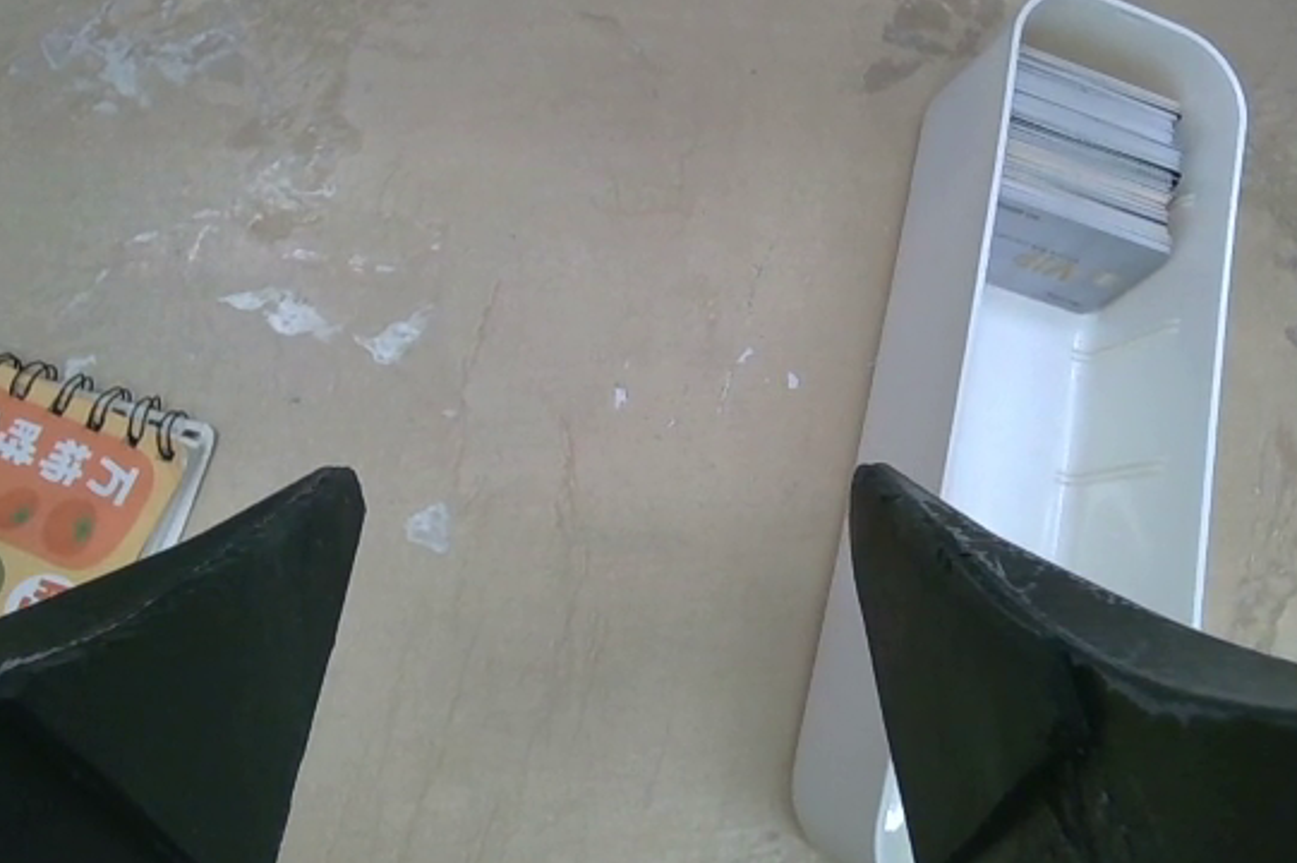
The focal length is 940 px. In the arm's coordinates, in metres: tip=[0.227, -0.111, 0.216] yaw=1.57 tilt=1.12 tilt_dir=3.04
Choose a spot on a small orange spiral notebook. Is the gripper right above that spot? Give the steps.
Small orange spiral notebook: at (27, 483)
Going straight down, the gripper lands at: (511, 548)
Offset right in the picture ≈ -0.158 m
Offset up in the picture ≈ 0.017 m
Picture right, in the arm's axes = (cos(yaw), sin(yaw)) = (cos(1.57), sin(1.57)) = (0.001, 1.000)
Picture up, in the arm's axes = (-sin(yaw), cos(yaw)) = (-1.000, 0.001)
Move = offset right × picture right + offset up × picture up = -0.158 × (0.001, 1.000) + 0.017 × (-1.000, 0.001) = (-0.017, -0.158) m
Target = tip + move = (0.227, -0.111) + (-0.017, -0.158) = (0.210, -0.269) m
Distance to move = √((-0.017)² + (-0.158)²) = 0.159 m
Lined up (within 0.02 m)? 0.159 ≥ 0.02, so no
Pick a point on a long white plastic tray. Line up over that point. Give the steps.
Long white plastic tray: at (1065, 427)
Going straight down, the gripper lands at: (511, 548)
Offset right in the picture ≈ 0.235 m
Offset up in the picture ≈ 0.052 m
Picture right, in the arm's axes = (cos(yaw), sin(yaw)) = (cos(1.57), sin(1.57)) = (0.001, 1.000)
Picture up, in the arm's axes = (-sin(yaw), cos(yaw)) = (-1.000, 0.001)
Move = offset right × picture right + offset up × picture up = 0.235 × (0.001, 1.000) + 0.052 × (-1.000, 0.001) = (-0.052, 0.235) m
Target = tip + move = (0.227, -0.111) + (-0.052, 0.235) = (0.175, 0.124) m
Distance to move = √((-0.052)² + 0.235²) = 0.241 m
Already lined up (within 0.02 m)? 0.241 ≥ 0.02, so no
